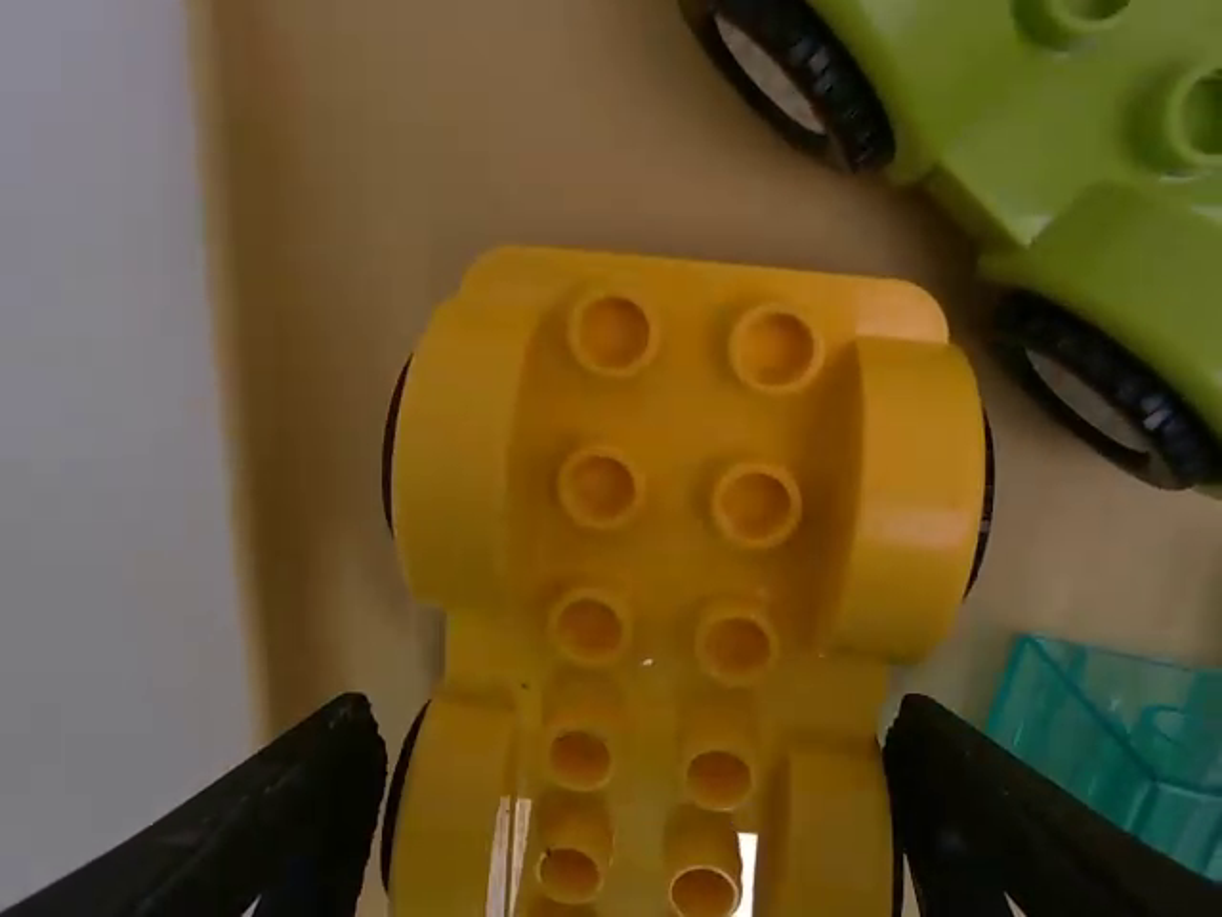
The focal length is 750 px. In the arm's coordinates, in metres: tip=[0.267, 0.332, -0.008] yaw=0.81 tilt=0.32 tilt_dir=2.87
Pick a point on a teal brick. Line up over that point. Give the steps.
Teal brick: pixel (1117, 734)
Spot straight below the gripper: (631, 736)
Offset right in the image ≈ 0.061 m
Offset up in the image ≈ 0.001 m
Image right, in the arm's axes = (cos(yaw), sin(yaw)) = (cos(0.81), sin(0.81)) = (0.689, 0.724)
Image up, in the arm's axes = (-sin(yaw), cos(yaw)) = (-0.724, 0.689)
Move = offset right × image right + offset up × image up = 0.061 × (0.689, 0.724) + 0.001 × (-0.724, 0.689) = (0.041, 0.045) m
Target = tip + move = (0.267, 0.332) + (0.041, 0.045) = (0.308, 0.377) m
Distance to move = √(0.041² + 0.045²) = 0.061 m
Already lined up (within 0.02 m)? 0.061 ≥ 0.02, so no
